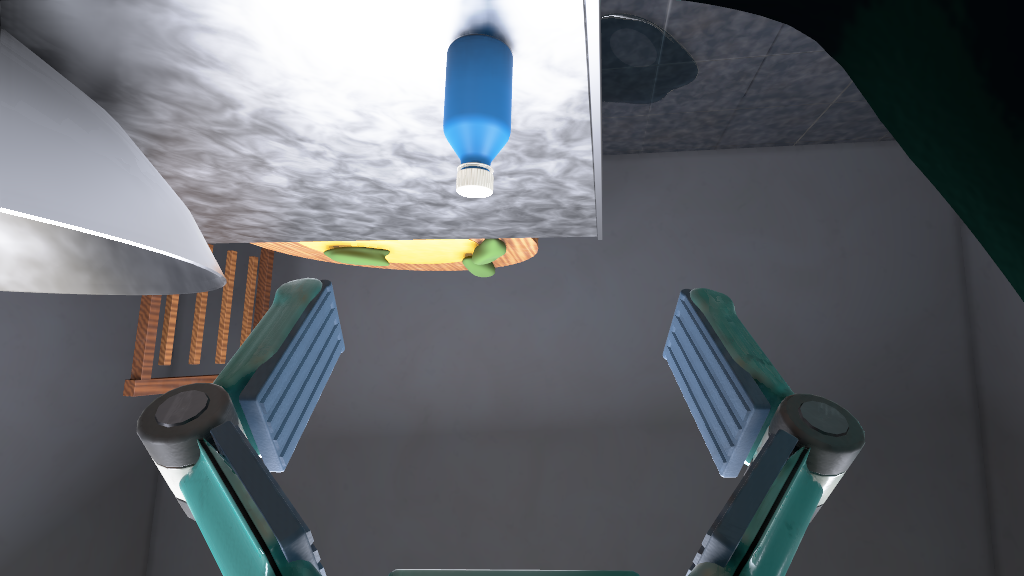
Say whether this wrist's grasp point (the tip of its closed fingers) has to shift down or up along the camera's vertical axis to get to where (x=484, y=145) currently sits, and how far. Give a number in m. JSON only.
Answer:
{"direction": "up", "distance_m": 0.129}

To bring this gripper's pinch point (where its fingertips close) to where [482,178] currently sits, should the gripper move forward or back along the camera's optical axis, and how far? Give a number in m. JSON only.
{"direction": "forward", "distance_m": 0.257}

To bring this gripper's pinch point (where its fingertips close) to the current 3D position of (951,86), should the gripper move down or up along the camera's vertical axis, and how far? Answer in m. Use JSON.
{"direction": "up", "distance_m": 0.016}

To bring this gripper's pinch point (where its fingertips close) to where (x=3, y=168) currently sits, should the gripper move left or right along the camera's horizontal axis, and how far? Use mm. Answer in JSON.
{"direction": "left", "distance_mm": 281}

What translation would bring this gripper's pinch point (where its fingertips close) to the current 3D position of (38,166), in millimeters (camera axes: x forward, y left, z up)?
(144, 283, 82)

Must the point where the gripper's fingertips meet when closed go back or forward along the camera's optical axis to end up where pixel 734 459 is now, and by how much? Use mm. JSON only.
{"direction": "back", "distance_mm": 33}

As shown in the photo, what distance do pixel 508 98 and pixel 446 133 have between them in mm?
62

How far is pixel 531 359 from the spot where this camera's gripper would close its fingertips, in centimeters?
226.9

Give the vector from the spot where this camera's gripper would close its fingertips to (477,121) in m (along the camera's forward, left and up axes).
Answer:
(0.249, 0.027, 0.146)

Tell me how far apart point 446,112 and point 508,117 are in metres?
0.053

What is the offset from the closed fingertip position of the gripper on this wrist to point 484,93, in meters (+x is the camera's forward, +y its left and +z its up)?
(0.251, 0.021, 0.170)

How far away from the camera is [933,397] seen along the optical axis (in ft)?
6.618

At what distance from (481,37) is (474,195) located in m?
0.131

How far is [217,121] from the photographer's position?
570 mm

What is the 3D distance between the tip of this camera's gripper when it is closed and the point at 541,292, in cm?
228.0

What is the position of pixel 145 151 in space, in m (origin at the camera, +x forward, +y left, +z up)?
(0.668, 0.526, 0.196)

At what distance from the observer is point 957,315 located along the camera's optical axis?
2041mm

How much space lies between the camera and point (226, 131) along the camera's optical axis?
0.597 metres

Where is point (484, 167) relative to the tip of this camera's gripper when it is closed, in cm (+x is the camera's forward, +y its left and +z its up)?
(26.3, 2.2, 11.2)

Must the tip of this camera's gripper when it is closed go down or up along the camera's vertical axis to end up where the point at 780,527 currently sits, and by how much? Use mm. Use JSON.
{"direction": "down", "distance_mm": 32}
